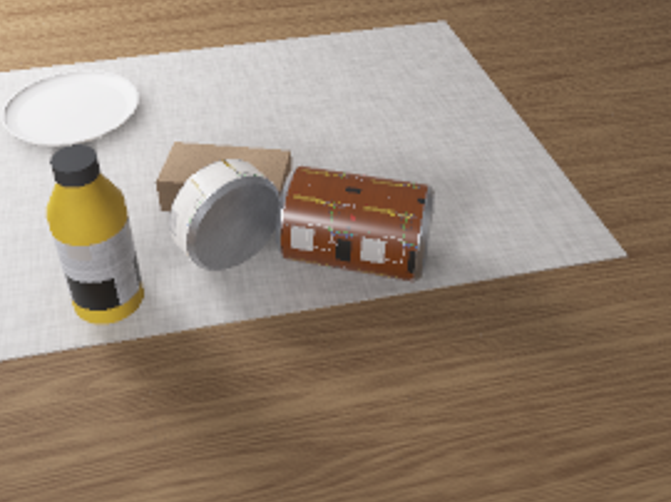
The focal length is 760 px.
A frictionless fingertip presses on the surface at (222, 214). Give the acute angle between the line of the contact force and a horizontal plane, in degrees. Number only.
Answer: 1
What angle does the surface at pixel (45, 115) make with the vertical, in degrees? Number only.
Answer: 90
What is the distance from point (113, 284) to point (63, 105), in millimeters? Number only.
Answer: 311
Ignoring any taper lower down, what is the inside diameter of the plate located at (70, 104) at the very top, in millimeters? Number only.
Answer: 132
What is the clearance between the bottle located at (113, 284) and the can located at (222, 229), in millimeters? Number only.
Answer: 30
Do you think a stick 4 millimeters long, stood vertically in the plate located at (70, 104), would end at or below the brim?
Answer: Yes
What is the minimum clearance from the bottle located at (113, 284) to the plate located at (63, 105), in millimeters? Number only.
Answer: 175
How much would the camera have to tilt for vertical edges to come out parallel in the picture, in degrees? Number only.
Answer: 44
